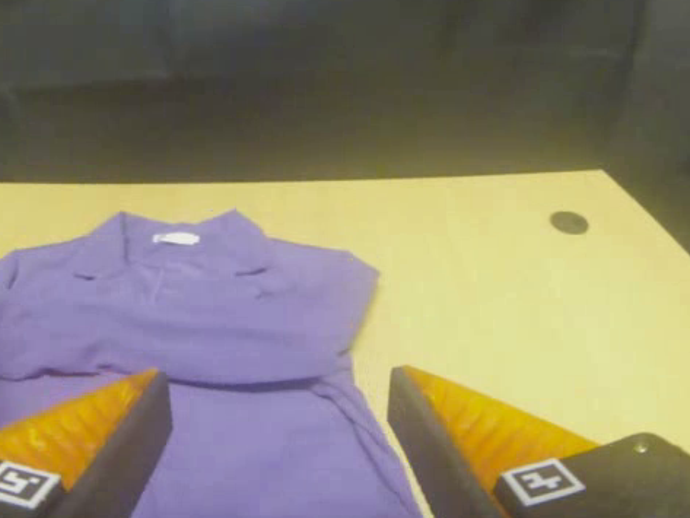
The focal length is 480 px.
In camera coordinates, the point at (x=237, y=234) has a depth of 530 millimeters.
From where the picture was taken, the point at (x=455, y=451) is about 106 millimeters away.
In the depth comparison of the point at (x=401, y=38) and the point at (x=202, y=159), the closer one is the point at (x=401, y=38).
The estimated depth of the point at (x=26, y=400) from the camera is 327 millimeters.
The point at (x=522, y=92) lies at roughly 589 millimeters from the camera.
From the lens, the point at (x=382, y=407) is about 365 millimeters away.
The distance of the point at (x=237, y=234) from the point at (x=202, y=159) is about 188 millimeters.
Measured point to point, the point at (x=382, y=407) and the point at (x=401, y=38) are 477 millimeters apart.
